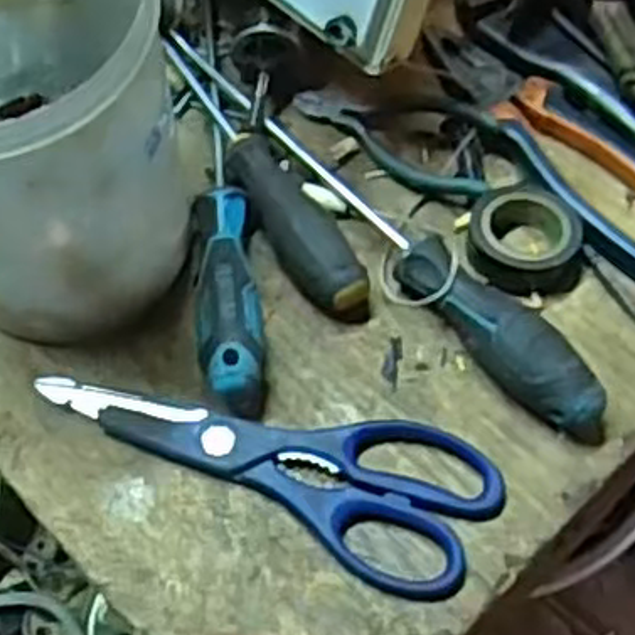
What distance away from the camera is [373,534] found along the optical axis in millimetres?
485

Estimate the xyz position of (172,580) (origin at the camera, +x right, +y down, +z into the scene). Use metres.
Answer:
(-0.062, 0.112, 0.470)

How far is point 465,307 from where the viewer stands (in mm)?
507

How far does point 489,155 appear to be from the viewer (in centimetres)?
58.2

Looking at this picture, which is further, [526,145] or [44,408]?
[526,145]

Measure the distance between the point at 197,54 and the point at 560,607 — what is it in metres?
0.462

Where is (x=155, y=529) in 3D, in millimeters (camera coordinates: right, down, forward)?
(-71, 93, 481)

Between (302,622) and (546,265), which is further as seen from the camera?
(546,265)

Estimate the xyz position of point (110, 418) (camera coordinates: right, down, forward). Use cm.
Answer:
(-9.5, 4.6, 49.7)

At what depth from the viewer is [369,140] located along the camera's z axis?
0.575 m

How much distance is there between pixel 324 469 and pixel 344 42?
8.01 inches

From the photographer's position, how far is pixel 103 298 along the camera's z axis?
497mm

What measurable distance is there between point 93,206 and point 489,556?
0.729 ft

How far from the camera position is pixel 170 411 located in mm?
495

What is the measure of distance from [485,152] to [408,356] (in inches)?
5.09

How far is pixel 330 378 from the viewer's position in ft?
1.709

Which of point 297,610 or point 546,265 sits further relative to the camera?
point 546,265

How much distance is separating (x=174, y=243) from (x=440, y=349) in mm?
137

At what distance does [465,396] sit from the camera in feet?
1.698

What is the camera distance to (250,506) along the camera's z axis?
0.487 m

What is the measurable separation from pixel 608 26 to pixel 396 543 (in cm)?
29.8
